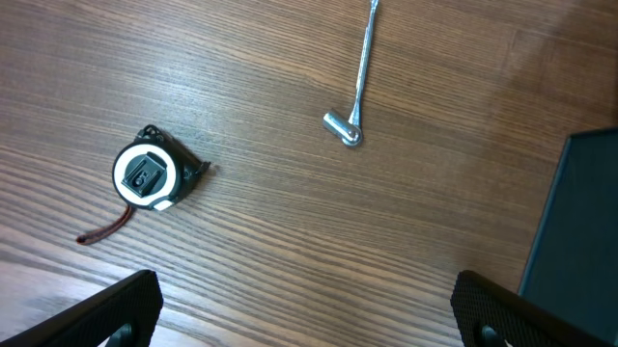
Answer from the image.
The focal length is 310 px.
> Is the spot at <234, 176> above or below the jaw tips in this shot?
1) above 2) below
1
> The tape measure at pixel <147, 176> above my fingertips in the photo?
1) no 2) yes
2
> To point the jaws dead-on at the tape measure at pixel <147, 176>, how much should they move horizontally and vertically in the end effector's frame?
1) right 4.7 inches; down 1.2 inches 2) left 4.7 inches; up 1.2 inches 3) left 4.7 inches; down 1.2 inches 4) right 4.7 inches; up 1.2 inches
3
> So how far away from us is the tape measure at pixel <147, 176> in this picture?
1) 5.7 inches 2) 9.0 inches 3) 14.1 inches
2
